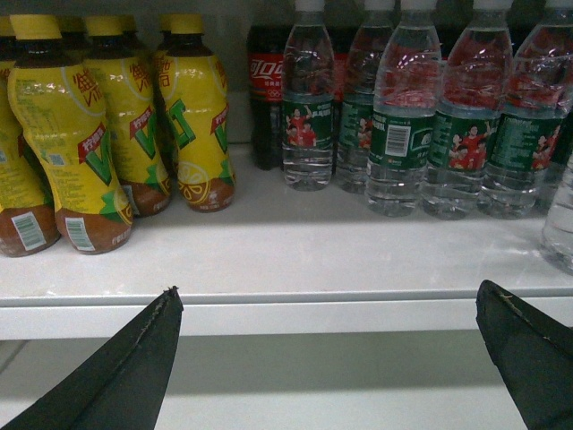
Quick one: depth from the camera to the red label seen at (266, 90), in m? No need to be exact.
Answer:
0.45 m
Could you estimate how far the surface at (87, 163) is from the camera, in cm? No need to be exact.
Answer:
30 cm
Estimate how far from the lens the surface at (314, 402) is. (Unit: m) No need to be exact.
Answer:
0.48 m
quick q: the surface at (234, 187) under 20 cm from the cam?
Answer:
No
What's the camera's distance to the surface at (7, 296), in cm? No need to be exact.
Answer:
29 cm
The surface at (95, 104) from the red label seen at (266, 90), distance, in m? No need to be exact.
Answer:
0.22 m
